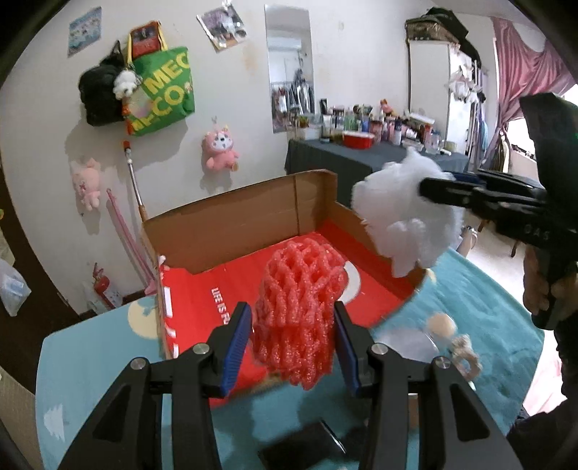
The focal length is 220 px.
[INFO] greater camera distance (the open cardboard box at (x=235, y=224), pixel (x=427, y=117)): pixel (x=427, y=117)
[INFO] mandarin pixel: mandarin not found
